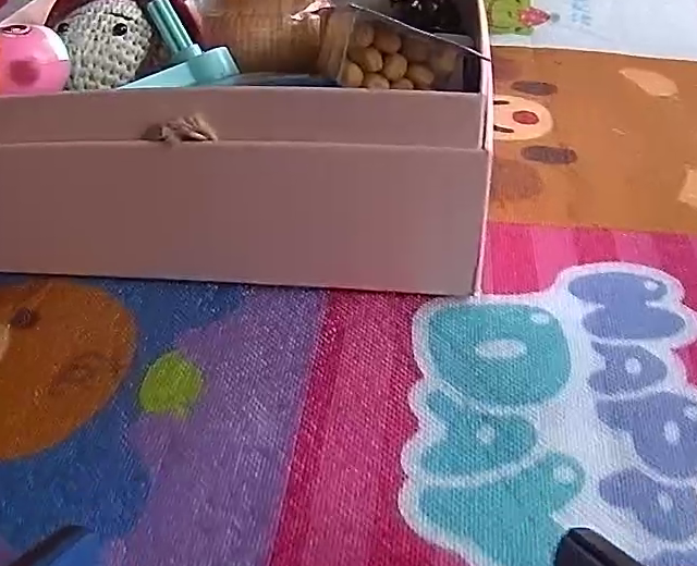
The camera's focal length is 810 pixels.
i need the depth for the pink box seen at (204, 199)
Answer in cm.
24.4 cm
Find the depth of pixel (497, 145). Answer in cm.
34.3 cm
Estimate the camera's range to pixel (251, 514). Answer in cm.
18.8 cm
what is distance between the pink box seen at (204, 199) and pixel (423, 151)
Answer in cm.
6.8 cm
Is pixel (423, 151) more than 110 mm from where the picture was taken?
Yes
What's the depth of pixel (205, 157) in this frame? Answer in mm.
235 mm
